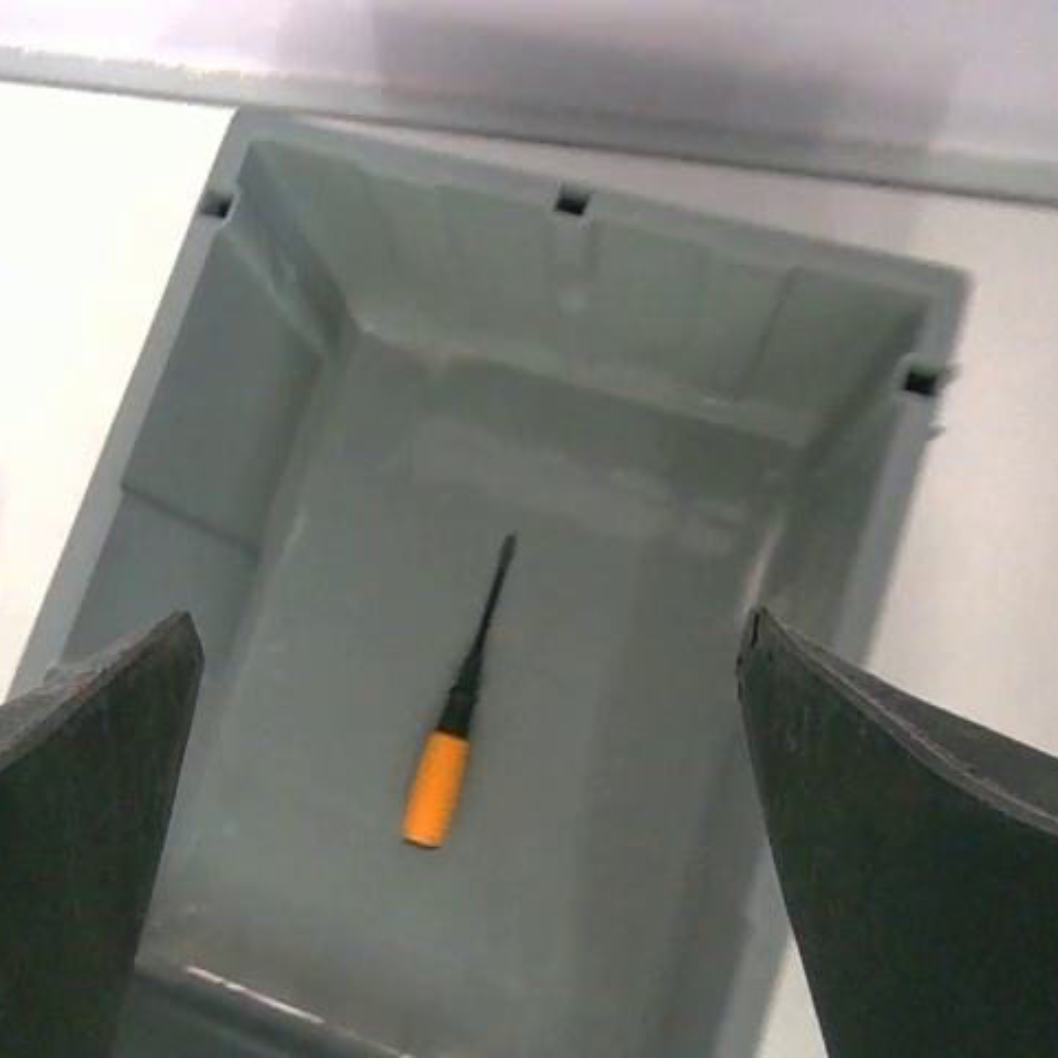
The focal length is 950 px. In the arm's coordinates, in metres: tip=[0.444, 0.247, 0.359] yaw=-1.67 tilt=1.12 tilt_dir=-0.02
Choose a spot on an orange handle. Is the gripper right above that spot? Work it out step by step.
Orange handle: at (446, 750)
Spot straight below the gripper: (574, 708)
Error right in the picture ≈ -0.061 m
Error up in the picture ≈ -0.020 m
Picture right, in the arm's axes = (cos(yaw), sin(yaw)) = (cos(-1.67), sin(-1.67)) = (-0.099, -0.995)
Picture up, in the arm's axes = (-sin(yaw), cos(yaw)) = (0.995, -0.099)
Move = error right × picture right + error up × picture up = -0.061 × (-0.099, -0.995) + (-0.020) × (0.995, -0.099) = (-0.014, 0.063) m
New position = tip + move = (0.444, 0.247) + (-0.014, 0.063) = (0.430, 0.310) m
Distance to move = √((-0.014)² + 0.063²) = 0.065 m
Lined up (within 0.02 m)? 0.065 ≥ 0.02, so no
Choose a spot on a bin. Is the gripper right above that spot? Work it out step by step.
Bin: at (479, 353)
Spot straight below the gripper: (574, 708)
Error right in the picture ≈ -0.048 m
Error up in the picture ≈ 0.190 m
Picture right, in the arm's axes = (cos(yaw), sin(yaw)) = (cos(-1.67), sin(-1.67)) = (-0.099, -0.995)
Picture up, in the arm's axes = (-sin(yaw), cos(yaw)) = (0.995, -0.099)
Move = error right × picture right + error up × picture up = -0.048 × (-0.099, -0.995) + 0.190 × (0.995, -0.099) = (0.194, 0.029) m
New position = tip + move = (0.444, 0.247) + (0.194, 0.029) = (0.638, 0.276) m
Distance to move = √(0.194² + 0.029²) = 0.196 m
Lined up (within 0.02 m)? 0.196 ≥ 0.02, so no
